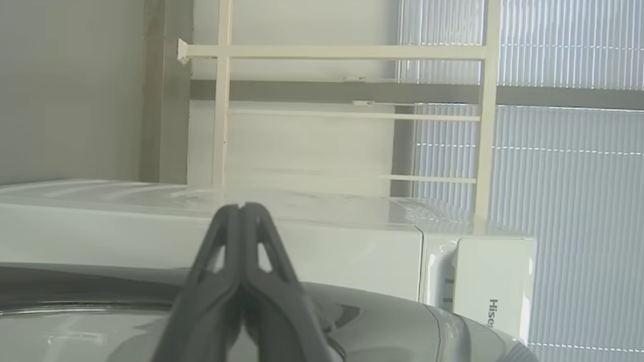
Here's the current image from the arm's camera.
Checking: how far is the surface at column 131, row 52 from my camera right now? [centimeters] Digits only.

96.2

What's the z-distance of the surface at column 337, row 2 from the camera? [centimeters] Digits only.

111.0

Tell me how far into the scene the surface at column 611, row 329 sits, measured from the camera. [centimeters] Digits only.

128.9

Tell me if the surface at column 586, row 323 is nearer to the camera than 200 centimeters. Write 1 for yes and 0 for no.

1

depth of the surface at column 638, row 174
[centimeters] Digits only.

123.0

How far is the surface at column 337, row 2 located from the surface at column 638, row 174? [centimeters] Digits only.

89.6

